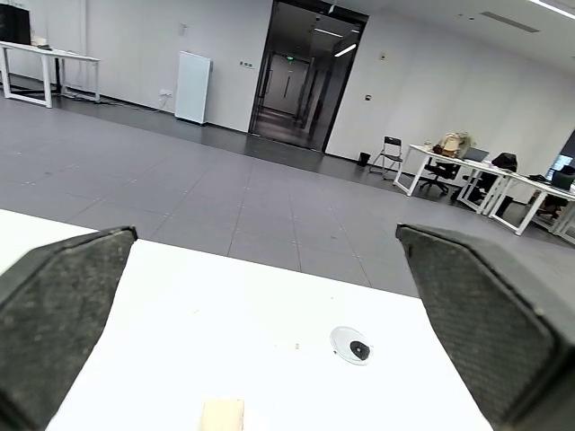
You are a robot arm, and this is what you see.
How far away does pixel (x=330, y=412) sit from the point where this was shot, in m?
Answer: 0.285m.
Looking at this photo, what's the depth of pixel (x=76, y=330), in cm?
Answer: 6.9cm.
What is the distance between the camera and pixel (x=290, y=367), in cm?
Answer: 32.1cm.
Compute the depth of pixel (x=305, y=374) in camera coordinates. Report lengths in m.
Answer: 0.317m.
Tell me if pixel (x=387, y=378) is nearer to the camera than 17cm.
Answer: Nope.
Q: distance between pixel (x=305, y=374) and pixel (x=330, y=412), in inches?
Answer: 1.8in.
